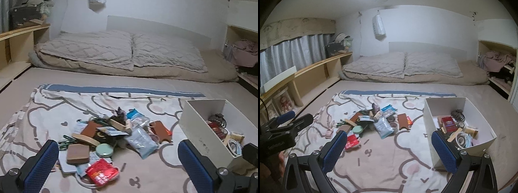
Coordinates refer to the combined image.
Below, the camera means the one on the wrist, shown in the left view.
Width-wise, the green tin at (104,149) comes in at 5.2 cm.
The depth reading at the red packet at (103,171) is 33.9 cm.
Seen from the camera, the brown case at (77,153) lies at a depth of 37.5 cm.
